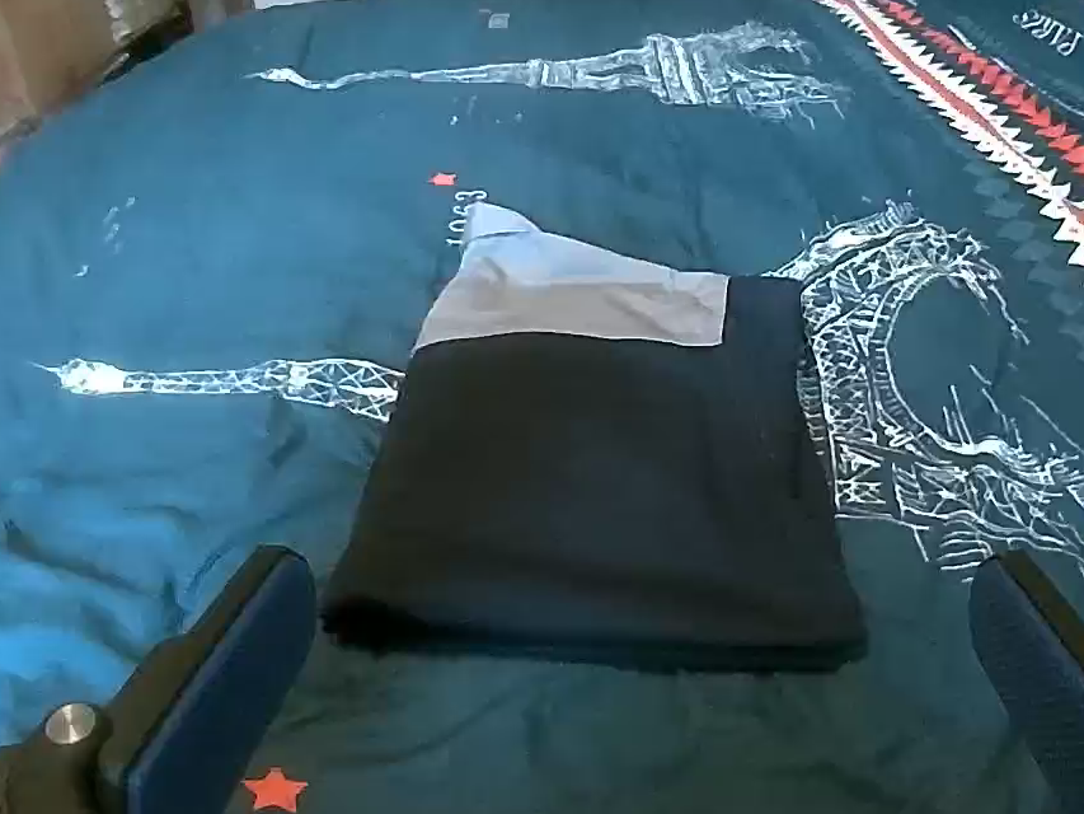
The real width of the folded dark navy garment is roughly 0.267 meters.
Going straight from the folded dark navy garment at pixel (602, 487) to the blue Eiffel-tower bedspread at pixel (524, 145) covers 0.455 meters.
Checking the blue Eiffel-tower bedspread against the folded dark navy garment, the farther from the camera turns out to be the blue Eiffel-tower bedspread.
